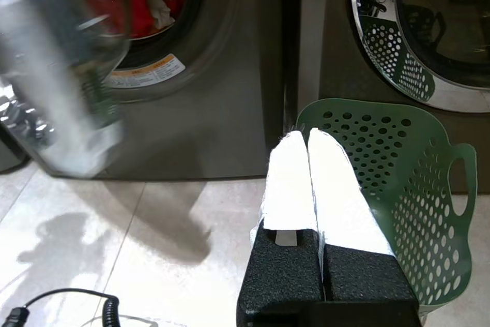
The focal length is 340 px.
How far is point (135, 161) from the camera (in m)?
0.854
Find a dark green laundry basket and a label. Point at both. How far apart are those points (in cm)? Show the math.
Dark green laundry basket: pixel (391, 136), depth ≈ 70.8 cm
Label: pixel (150, 74), depth ≈ 68.7 cm
Gap across the image ≈ 51.7 cm
Depth gap = 70.8 - 68.7 = 2.1 cm
Total distance = √(gap across the image² + depth gap²) = √(51.7² + 2.1²) = 51.7 cm
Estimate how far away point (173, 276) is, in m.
0.756
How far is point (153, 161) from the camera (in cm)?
85.7
